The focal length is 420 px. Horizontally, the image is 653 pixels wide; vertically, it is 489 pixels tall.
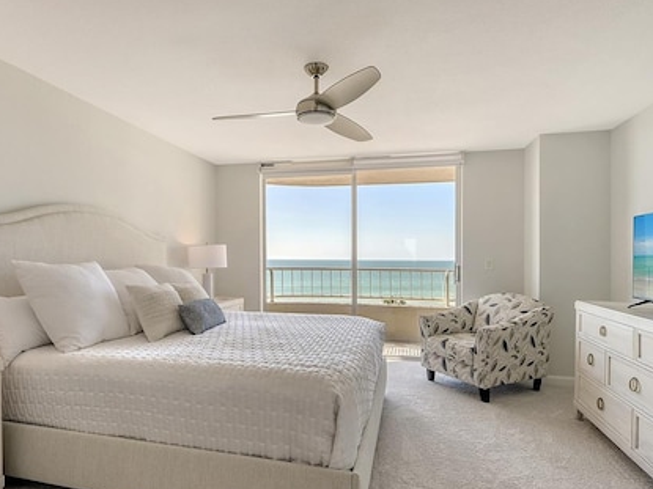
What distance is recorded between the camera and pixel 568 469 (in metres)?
2.48

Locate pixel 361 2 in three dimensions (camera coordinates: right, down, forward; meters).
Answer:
(0.15, -1.08, 1.92)

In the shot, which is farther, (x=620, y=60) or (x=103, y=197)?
(x=103, y=197)

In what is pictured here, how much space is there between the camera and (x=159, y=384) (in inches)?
71.9

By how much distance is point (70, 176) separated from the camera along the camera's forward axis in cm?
294

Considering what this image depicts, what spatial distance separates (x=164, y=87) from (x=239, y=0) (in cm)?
118

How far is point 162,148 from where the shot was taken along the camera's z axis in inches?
163

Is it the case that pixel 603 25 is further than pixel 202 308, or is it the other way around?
pixel 202 308

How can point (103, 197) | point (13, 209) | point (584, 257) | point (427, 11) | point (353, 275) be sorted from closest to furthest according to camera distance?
point (427, 11) → point (13, 209) → point (103, 197) → point (584, 257) → point (353, 275)

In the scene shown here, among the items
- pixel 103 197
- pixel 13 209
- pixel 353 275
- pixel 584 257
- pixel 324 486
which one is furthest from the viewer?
pixel 353 275

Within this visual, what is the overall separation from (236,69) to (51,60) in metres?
1.09

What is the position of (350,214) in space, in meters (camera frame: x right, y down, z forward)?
(0.27, -0.37, 5.35)

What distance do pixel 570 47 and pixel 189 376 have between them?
2596mm

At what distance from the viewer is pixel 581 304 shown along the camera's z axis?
3197 mm

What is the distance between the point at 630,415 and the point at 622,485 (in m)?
0.37

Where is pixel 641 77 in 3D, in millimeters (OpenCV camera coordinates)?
(1972, -1051, 2849)

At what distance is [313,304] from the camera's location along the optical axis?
231 inches

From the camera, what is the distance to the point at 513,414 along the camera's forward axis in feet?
10.8

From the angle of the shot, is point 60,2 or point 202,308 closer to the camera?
point 60,2

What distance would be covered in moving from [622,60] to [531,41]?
679 mm

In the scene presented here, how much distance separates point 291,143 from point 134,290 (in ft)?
7.76

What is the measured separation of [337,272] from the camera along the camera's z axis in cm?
589

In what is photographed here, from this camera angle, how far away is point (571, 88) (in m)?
3.01
